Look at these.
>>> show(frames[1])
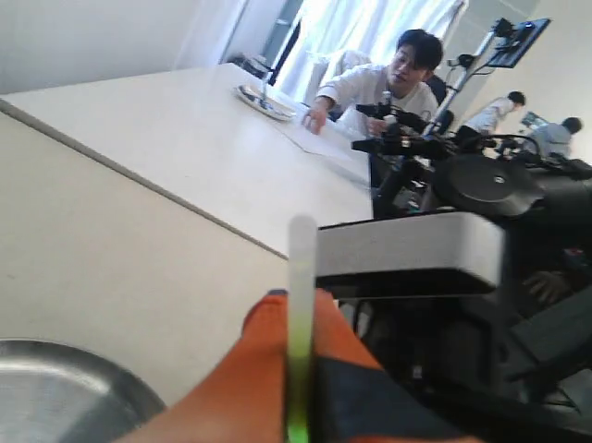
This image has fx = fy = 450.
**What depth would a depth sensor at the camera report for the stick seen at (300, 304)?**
9.5 centimeters.

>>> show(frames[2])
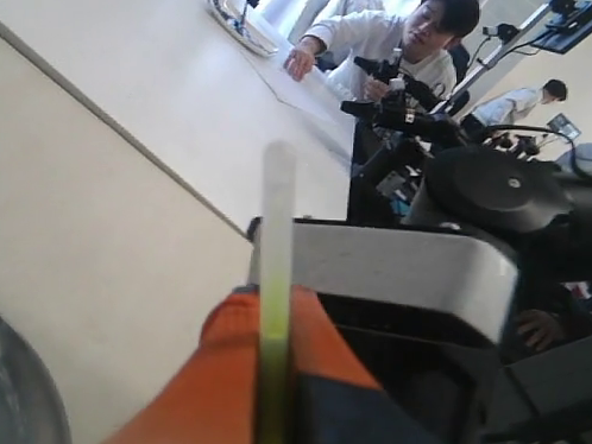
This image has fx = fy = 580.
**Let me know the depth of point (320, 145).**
139.1 centimeters.

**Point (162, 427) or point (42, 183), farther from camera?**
Point (42, 183).

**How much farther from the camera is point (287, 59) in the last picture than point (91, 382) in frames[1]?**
136.4 centimeters.

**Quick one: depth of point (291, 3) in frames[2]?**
322.9 centimeters.

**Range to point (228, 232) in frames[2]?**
77.0 centimeters.

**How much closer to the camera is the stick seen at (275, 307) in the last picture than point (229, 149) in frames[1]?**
104.5 centimeters.

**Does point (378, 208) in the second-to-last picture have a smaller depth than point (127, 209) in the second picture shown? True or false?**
False.

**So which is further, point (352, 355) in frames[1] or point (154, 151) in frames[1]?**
Point (154, 151) in frames[1].

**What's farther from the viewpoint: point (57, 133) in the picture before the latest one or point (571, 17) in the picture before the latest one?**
Point (571, 17) in the picture before the latest one.

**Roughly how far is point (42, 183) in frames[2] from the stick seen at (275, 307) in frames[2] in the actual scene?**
54.4 centimeters.

